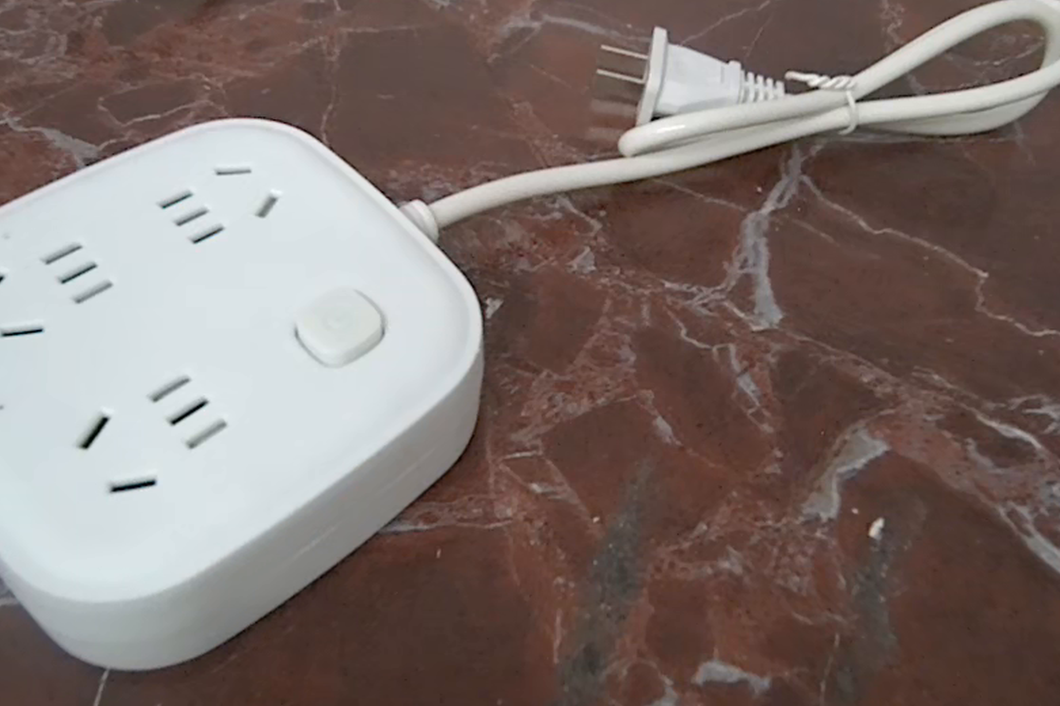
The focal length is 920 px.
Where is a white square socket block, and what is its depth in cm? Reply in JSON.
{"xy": [177, 355], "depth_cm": 17.6}
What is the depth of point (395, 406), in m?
0.174
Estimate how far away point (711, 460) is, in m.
0.210
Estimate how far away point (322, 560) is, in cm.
17.5
